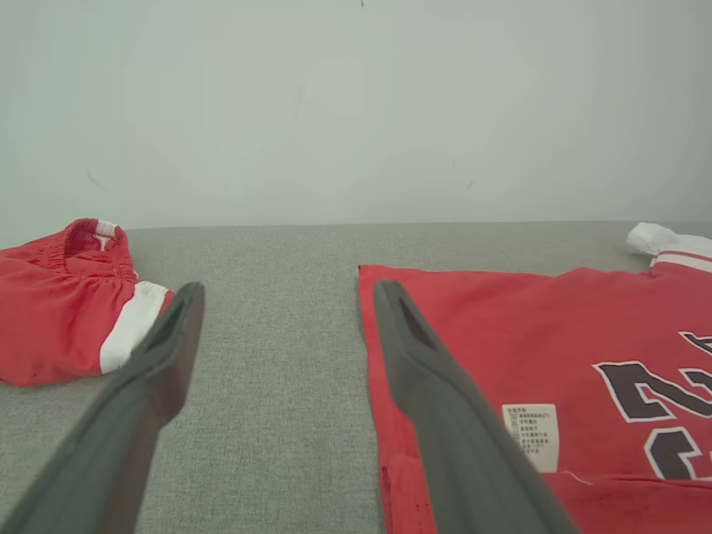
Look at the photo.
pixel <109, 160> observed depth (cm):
57
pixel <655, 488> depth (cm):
22
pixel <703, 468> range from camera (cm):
24
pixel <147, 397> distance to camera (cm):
7
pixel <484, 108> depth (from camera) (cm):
63
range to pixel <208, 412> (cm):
23
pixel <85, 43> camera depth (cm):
51
